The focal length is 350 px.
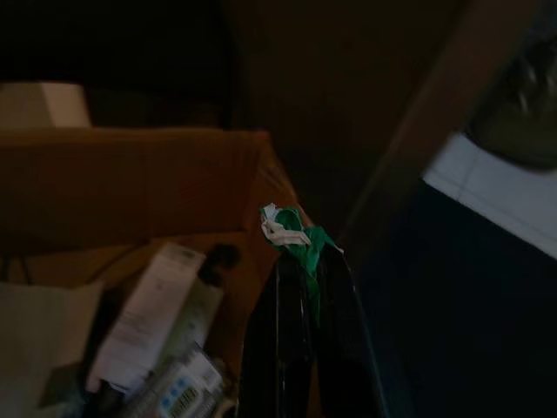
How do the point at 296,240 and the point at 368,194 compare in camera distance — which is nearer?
the point at 296,240

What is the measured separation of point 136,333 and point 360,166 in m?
0.33

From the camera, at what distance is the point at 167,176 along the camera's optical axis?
380 millimetres

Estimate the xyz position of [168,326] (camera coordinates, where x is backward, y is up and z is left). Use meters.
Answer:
(-0.368, -0.125, 0.114)

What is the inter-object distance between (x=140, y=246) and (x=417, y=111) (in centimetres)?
36.8

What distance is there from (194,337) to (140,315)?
6.0 centimetres

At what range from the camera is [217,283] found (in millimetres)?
443

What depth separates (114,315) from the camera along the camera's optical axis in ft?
1.31

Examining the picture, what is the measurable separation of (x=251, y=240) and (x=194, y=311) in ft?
0.41

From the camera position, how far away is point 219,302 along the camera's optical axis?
42.5 centimetres

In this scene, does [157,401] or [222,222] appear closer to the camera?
[157,401]

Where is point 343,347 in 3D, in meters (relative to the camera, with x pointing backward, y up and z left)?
(-0.068, -0.027, -0.012)

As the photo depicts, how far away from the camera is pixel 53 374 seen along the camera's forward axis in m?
0.34

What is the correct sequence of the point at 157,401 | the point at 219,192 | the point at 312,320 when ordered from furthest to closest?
the point at 219,192 → the point at 157,401 → the point at 312,320

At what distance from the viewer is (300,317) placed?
0.07 metres

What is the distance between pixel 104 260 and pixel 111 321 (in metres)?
0.08

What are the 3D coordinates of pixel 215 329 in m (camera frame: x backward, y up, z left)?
(-0.414, -0.145, 0.074)

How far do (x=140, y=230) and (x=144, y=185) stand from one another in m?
0.07

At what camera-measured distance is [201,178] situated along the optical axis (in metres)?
0.40

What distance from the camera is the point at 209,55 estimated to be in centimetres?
44.9

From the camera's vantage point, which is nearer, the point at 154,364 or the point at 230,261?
the point at 154,364

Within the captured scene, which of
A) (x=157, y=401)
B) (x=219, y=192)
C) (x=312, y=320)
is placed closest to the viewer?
(x=312, y=320)

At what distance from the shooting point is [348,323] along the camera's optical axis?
0.230ft
